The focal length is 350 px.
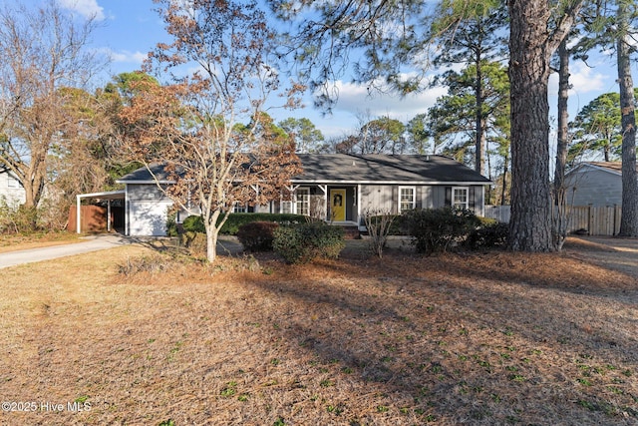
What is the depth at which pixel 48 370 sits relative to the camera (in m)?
3.08

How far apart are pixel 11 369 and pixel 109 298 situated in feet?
7.86

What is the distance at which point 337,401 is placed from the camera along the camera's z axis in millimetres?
2488

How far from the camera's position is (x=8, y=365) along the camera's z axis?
10.5 feet

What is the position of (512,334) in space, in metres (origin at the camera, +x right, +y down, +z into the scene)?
(2.05, 1.28, 3.65)

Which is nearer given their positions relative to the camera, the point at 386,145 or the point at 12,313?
the point at 12,313

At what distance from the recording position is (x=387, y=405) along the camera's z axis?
2.42m

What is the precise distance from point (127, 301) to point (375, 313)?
375cm

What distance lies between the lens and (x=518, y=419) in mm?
2229

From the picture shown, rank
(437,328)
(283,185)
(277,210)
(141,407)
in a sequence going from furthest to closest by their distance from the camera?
(277,210) → (283,185) → (437,328) → (141,407)

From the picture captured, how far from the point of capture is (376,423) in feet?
7.27

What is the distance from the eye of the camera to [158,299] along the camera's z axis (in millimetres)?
5355

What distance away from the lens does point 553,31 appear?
7723mm

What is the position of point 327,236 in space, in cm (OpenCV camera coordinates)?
(18, 52, 747)

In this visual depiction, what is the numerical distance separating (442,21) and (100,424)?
926 cm

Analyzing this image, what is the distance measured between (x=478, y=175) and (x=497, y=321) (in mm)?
15445

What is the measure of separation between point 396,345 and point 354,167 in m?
16.2

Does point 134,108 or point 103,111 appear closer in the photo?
point 134,108

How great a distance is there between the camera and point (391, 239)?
13.7 m

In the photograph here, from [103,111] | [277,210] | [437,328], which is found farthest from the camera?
[103,111]

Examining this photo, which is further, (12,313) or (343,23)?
(343,23)

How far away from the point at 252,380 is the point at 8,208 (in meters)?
19.2

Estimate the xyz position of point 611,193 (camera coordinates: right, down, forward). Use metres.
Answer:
(18.07, -1.23, 21.34)
